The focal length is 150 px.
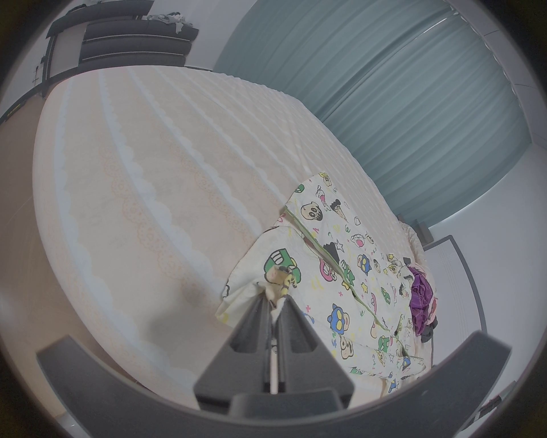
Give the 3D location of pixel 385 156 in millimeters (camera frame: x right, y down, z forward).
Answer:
(1101, -611, 1166)

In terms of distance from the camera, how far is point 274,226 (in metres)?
0.18

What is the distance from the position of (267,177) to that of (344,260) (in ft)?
0.64

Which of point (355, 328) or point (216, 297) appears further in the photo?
point (355, 328)

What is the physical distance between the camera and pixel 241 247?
0.482 ft

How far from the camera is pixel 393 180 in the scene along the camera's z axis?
48.82 inches

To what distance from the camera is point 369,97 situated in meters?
0.95

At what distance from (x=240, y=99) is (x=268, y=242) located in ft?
1.42

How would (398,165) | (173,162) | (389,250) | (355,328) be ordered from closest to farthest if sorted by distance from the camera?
(173,162), (355,328), (389,250), (398,165)

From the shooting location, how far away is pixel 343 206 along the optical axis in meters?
0.34

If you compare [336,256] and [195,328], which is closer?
[195,328]

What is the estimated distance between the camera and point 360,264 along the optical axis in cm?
27.9

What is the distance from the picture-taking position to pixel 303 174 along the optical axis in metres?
0.31

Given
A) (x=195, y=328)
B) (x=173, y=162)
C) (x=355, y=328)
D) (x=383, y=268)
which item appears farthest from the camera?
(x=383, y=268)

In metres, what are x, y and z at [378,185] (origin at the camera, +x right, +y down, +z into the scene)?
(1.119, -0.355, 1.344)

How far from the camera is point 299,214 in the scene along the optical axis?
0.23m

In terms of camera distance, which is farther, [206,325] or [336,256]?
[336,256]

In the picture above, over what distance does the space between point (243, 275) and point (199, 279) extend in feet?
0.13

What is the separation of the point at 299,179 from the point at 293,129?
28.4 cm

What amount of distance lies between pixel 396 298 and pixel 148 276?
1.796 ft

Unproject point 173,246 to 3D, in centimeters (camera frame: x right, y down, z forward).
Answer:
(-8.2, 2.3, 10.8)

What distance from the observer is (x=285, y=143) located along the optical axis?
0.35 m

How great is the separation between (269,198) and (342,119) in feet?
4.89
